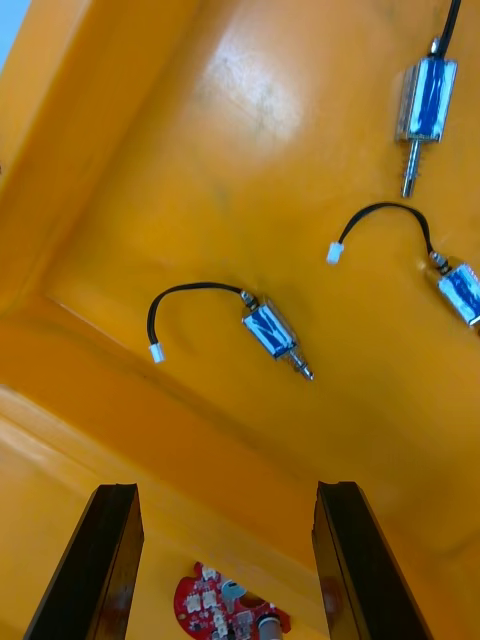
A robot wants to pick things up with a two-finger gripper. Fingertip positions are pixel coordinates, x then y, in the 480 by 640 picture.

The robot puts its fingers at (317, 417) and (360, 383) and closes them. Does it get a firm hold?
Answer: No

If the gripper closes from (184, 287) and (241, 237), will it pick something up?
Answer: No

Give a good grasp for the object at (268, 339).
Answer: [[248, 354], [309, 313]]

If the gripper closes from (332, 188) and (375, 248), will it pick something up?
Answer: Yes

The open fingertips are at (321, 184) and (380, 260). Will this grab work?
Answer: Yes

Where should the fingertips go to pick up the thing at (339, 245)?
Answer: [[329, 202], [368, 247]]

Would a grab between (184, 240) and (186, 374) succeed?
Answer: No

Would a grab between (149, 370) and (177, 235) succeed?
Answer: No

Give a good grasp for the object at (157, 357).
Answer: [[139, 255], [210, 358]]

